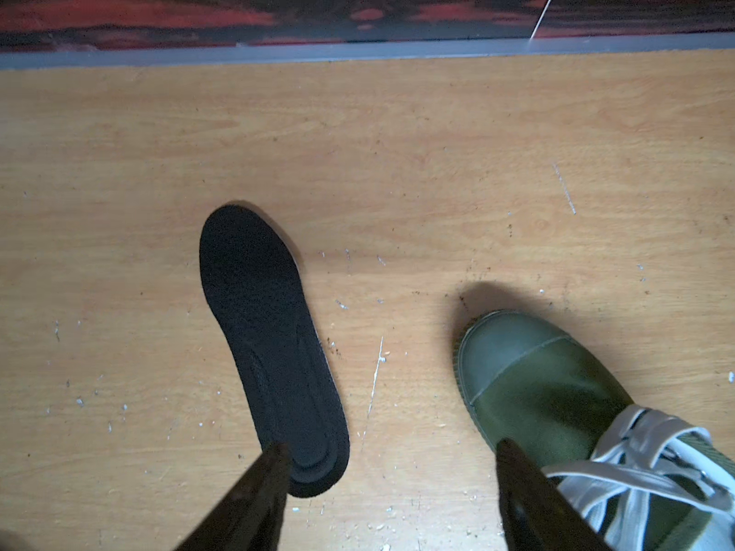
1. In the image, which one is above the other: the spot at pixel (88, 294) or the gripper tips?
the spot at pixel (88, 294)
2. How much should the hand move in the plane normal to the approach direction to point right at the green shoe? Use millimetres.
right 134, then down 68
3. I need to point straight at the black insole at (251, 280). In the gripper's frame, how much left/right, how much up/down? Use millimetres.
left 114, then down 34
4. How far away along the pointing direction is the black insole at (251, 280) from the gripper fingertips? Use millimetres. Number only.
175
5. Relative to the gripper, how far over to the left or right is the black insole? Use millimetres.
left 114
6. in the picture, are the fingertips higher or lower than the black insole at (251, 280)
lower
